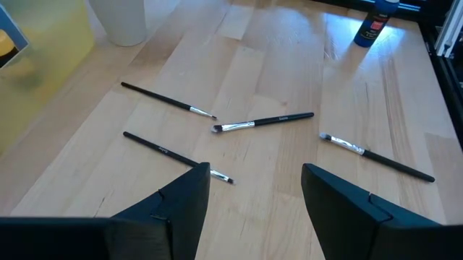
(1) If the bottle at pixel (378, 16) and the thin dark-handled paintbrush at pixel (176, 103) are sorted by x with reverse=False, which ends up last, the bottle at pixel (378, 16) or the thin dark-handled paintbrush?
Solution: the bottle
(2) If you rotated the image a full 360 degrees, which side of the thin dark-handled paintbrush would the bottle at pixel (378, 16) be on, right or left?
Solution: right
(3) In a NumPy image array indexed as img[row, col] with row 0 at the top, is the row index of the bottle at pixel (378, 16) smaller than that of the thin dark-handled paintbrush?
Solution: yes
